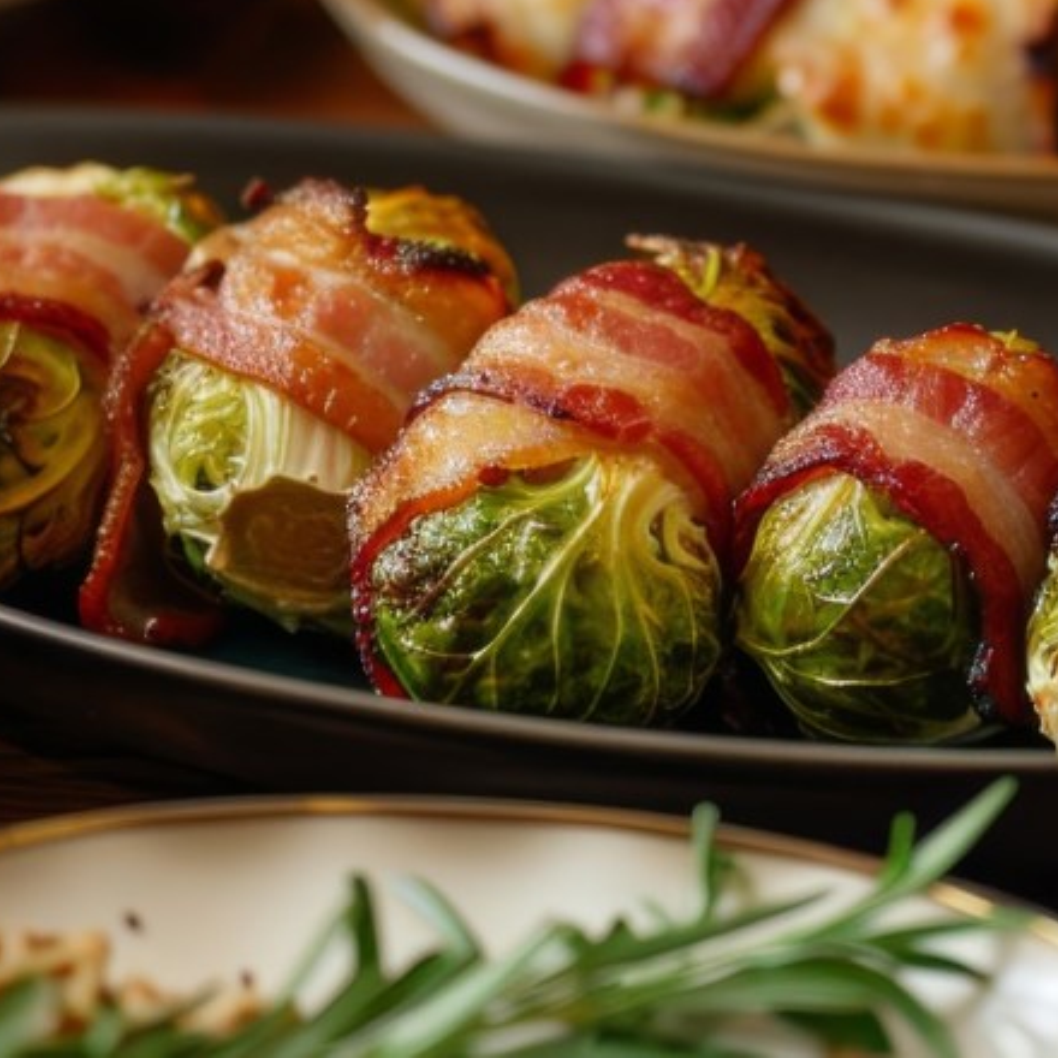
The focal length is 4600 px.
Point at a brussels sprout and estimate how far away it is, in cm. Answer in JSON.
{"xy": [280, 448], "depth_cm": 51.0}
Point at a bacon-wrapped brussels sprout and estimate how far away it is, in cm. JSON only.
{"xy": [580, 489], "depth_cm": 48.9}
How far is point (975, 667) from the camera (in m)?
0.49
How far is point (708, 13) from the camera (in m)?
0.63
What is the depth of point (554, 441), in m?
0.49
